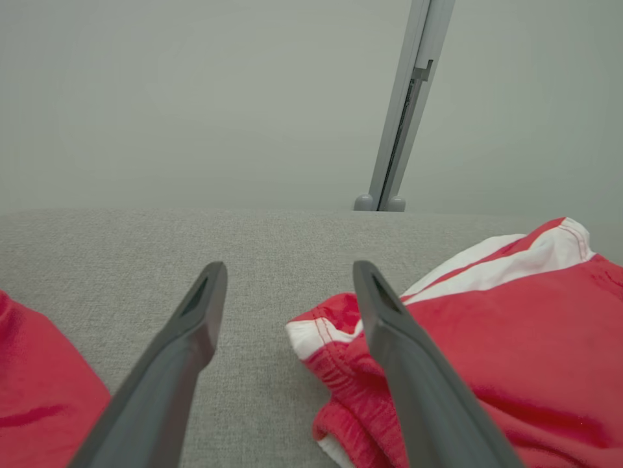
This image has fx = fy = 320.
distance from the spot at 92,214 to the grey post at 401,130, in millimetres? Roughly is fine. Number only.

559

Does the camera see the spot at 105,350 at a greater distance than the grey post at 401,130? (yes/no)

No

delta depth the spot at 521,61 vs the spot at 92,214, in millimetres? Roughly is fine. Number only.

268

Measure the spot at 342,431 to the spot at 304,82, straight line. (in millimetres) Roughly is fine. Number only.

565

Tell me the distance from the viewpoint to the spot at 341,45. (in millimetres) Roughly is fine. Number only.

550

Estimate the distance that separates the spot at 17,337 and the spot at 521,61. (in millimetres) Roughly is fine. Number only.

787

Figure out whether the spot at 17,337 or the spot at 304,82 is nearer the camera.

spot at 17,337

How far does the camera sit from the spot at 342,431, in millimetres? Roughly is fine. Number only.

128

